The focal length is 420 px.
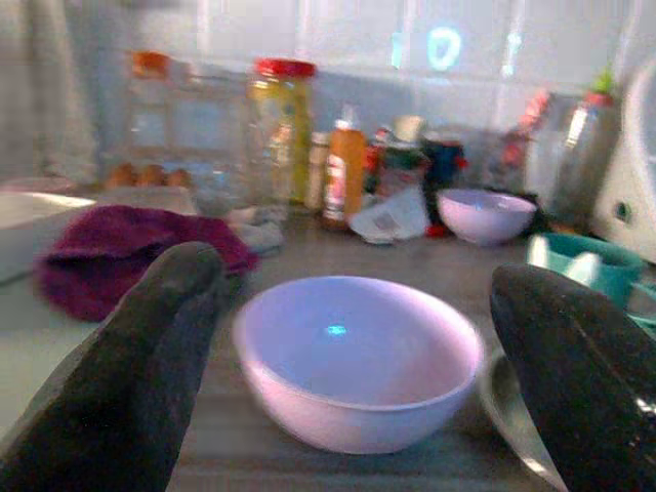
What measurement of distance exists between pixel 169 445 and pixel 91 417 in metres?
0.02

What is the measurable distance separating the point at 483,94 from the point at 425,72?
4.23 inches

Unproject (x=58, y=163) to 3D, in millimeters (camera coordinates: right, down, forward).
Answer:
(-533, -164, 814)

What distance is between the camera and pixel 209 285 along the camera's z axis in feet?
0.29

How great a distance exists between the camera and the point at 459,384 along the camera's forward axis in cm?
22.9

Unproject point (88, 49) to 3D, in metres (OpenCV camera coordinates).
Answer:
(-0.414, -0.339, 0.709)

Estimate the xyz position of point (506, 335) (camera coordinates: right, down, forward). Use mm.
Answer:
(40, 20, 93)

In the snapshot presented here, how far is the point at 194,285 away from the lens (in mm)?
80

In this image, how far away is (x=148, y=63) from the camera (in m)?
0.66

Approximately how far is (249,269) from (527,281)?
0.35m

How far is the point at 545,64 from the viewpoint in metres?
0.70

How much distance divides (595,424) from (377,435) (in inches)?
6.13

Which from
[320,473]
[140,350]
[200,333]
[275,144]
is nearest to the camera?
[140,350]

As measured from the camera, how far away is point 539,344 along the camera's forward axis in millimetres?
80

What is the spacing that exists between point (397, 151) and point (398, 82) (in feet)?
0.53

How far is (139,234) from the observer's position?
366mm

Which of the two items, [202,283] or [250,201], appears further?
[250,201]

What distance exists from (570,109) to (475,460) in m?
0.66

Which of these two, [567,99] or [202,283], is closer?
[202,283]

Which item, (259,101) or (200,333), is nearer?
(200,333)

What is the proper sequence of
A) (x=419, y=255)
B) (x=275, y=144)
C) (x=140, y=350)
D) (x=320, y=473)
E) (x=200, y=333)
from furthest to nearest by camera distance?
(x=275, y=144) > (x=419, y=255) > (x=320, y=473) > (x=200, y=333) > (x=140, y=350)

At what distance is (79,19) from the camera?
2.237 feet

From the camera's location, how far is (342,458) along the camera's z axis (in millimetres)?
234
